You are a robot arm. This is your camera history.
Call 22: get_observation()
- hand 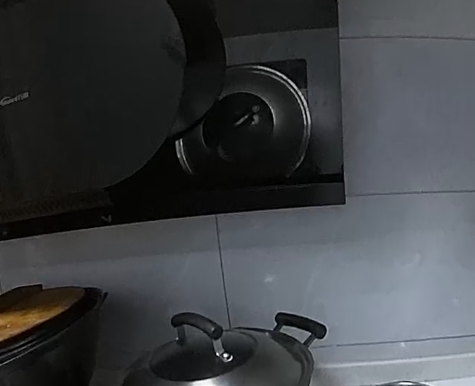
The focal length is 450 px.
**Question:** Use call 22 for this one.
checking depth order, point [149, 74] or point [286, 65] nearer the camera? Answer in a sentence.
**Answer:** It's point [149, 74].

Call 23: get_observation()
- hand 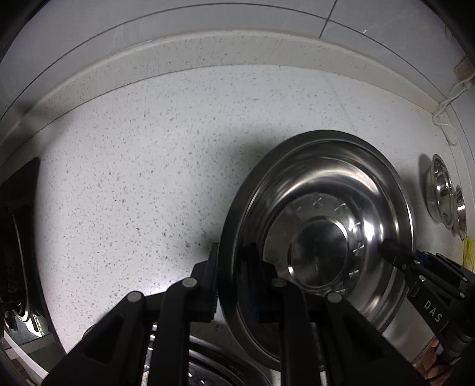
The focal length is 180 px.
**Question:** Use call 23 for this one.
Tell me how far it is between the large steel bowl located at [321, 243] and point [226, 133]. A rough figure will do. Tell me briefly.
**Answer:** Close to 5in.

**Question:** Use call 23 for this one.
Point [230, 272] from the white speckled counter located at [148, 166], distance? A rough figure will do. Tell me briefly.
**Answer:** Somewhere around 5in.

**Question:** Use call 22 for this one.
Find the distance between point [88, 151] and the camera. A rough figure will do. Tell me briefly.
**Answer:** 20in, roughly.

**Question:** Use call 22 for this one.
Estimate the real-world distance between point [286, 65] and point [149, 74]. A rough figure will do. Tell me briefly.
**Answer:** Estimated: 8in.

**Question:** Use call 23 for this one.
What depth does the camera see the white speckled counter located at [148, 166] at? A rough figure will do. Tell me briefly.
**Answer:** Looks like 6in.

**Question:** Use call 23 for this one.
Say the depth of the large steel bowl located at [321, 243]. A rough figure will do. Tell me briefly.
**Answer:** 5in from the camera.

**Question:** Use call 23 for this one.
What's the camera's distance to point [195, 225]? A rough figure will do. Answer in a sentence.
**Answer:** It's 6in away.

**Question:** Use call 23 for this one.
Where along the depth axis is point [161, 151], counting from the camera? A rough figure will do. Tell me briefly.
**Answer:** Estimated at 6in.

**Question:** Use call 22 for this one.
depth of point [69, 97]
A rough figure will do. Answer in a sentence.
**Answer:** The camera is 20in from point [69, 97].

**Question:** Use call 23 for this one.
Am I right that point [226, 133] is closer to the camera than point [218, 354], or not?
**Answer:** no

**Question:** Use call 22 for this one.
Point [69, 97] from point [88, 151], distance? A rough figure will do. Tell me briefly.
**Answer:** 3in

